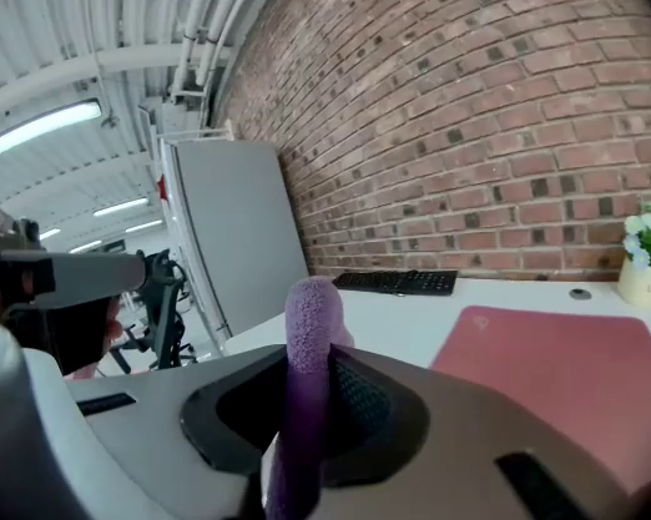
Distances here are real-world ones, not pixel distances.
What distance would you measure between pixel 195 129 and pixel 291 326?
8.811ft

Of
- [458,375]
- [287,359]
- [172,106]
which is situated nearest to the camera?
[287,359]

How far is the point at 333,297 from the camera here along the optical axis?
105 millimetres

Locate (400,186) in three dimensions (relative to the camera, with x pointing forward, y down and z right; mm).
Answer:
(570, -237, 249)

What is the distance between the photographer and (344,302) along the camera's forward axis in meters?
0.585

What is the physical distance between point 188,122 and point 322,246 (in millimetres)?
2166

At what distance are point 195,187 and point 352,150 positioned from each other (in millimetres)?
645

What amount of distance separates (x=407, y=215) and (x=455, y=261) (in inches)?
8.32

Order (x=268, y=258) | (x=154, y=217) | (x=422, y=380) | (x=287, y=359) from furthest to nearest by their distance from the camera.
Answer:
(x=154, y=217) > (x=268, y=258) > (x=287, y=359) > (x=422, y=380)

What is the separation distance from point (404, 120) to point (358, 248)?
1.665ft

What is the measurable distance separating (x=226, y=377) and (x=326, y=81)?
934 millimetres

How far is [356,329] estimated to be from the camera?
0.428 metres

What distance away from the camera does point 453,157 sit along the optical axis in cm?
42.5

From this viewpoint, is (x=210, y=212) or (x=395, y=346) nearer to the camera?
(x=395, y=346)

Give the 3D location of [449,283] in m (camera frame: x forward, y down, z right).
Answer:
(0.452, 0.064, 0.327)

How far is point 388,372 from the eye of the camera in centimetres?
7.5

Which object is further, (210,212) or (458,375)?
(210,212)

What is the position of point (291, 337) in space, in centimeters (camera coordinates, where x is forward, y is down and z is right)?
(9.6, 4.1, -1.8)

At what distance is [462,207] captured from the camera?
459 mm

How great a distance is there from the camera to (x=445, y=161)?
44.4 cm

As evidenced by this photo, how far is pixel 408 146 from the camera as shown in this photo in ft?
1.646

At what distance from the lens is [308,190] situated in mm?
900

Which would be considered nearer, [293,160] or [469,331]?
[469,331]
